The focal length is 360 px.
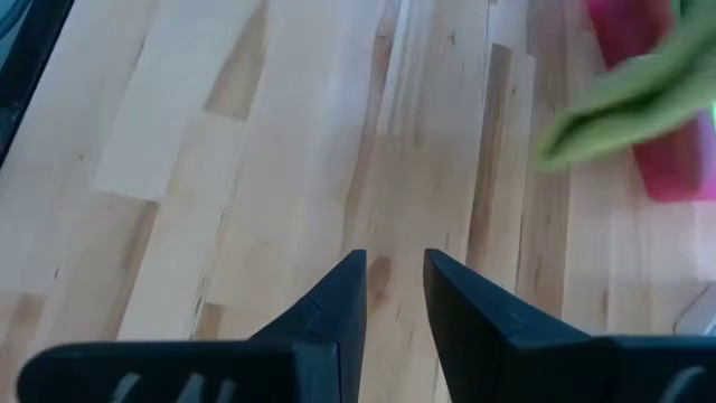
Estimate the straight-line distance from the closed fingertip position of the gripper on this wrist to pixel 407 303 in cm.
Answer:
16.4

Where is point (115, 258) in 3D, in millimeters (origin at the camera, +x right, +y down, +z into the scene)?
(-156, 35, 228)

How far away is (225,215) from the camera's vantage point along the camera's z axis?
24.7cm

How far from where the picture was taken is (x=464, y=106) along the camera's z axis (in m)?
0.30

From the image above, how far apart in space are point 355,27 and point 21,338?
30.6cm

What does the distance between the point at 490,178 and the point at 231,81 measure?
0.705 feet

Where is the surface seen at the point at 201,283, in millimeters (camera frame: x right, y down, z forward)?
(-105, 53, 236)

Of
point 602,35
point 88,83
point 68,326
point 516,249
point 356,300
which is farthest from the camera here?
point 602,35

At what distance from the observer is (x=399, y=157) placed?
283 millimetres

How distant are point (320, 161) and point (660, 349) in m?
0.24

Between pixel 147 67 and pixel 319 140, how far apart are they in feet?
0.43

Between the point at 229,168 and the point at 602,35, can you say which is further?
the point at 602,35

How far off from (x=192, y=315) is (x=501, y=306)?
21.7 centimetres

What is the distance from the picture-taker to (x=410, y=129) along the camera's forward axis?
289 mm

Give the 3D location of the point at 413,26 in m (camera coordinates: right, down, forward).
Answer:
(0.043, -0.151, 0.308)

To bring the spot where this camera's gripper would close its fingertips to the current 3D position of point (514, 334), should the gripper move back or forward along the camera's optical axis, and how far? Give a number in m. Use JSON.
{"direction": "back", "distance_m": 0.049}

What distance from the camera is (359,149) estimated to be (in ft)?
0.91

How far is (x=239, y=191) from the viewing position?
252mm

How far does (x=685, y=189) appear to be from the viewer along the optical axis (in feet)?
0.99

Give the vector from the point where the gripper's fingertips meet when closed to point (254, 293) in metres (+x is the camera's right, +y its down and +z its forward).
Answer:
(-0.082, 0.042, 0.132)

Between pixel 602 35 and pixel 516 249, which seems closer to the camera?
pixel 516 249

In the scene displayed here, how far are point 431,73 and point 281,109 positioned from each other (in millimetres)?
128

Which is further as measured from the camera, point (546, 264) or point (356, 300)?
point (546, 264)

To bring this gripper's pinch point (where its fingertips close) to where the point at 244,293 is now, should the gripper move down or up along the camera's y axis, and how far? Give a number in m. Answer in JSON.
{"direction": "down", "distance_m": 0.042}

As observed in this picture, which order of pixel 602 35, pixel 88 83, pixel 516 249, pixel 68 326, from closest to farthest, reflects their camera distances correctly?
1. pixel 68 326
2. pixel 88 83
3. pixel 516 249
4. pixel 602 35

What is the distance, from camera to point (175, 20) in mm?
264

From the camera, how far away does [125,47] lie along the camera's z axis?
25.3cm
